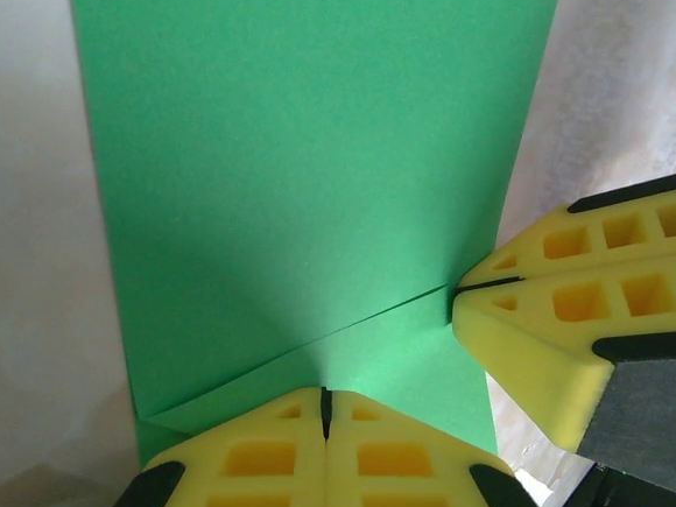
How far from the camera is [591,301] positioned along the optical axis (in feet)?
0.335

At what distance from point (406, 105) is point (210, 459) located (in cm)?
6.7

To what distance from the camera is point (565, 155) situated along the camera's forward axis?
138 mm

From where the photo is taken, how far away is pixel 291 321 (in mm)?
83

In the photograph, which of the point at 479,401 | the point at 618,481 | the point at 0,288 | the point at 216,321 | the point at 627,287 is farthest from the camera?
the point at 618,481

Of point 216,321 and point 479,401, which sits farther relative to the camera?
point 479,401

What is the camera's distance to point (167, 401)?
0.228ft

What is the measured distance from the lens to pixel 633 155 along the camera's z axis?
182mm

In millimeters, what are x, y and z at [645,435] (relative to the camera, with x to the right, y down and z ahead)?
(62, 37, 94)

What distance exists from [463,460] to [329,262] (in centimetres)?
3.9

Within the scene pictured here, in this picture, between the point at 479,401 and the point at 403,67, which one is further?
the point at 479,401

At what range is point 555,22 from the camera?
4.26 inches

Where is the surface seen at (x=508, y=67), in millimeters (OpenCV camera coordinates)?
(38, -41, 101)

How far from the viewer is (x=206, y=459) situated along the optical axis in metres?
0.065

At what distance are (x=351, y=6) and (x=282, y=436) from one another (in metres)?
0.067

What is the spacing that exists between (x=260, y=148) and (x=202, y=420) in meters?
0.045

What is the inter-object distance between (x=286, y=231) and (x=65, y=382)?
38 millimetres

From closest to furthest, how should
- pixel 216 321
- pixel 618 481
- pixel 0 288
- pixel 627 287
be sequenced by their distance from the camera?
pixel 0 288 → pixel 216 321 → pixel 627 287 → pixel 618 481

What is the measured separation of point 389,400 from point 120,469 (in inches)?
2.56

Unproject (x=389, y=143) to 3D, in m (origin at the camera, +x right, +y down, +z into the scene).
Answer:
(0.009, -0.020, 0.084)

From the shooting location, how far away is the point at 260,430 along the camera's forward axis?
7.3cm

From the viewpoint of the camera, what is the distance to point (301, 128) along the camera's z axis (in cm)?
6.9

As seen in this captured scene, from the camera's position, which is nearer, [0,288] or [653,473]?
[0,288]
